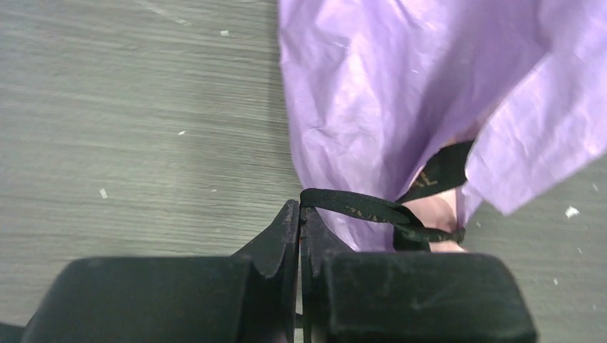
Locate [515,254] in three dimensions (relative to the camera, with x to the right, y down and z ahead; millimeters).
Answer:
(178, 68, 257)

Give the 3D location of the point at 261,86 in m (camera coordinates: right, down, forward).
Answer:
(-0.029, -0.060, 0.212)

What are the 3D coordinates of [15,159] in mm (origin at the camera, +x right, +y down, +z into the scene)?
(-191, -9, 203)

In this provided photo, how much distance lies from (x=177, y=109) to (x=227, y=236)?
0.316 feet

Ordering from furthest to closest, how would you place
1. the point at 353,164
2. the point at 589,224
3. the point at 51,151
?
the point at 589,224
the point at 51,151
the point at 353,164

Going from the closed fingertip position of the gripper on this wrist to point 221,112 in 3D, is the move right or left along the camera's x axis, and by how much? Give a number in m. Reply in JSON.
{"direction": "left", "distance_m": 0.054}

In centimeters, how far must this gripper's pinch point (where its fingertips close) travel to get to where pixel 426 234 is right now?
7.5

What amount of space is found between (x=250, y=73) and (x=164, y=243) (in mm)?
136

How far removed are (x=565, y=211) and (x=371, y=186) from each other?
0.189 m

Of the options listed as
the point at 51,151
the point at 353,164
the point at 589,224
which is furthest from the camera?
the point at 589,224

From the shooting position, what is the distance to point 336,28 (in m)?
0.194

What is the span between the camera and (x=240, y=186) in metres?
0.222

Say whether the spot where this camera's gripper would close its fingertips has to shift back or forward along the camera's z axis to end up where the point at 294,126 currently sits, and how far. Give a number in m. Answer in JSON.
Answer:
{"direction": "forward", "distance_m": 0.035}

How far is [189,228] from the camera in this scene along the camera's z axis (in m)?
0.223

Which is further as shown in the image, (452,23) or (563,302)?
(563,302)

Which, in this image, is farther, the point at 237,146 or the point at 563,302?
the point at 563,302

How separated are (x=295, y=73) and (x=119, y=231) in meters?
0.165

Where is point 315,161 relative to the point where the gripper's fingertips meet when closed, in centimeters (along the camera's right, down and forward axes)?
(0.9, -2.5, 3.0)

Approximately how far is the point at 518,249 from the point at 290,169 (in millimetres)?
203

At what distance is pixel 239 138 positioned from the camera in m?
0.216

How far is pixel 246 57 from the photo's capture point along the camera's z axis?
20.8cm

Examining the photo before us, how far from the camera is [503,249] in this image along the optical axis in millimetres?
254

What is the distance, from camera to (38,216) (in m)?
0.210

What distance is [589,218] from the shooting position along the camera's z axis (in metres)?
0.258

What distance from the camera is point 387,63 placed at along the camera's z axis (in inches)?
8.08

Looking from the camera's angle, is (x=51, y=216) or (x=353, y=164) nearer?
(x=353, y=164)

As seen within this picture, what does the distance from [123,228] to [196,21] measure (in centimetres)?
15.1
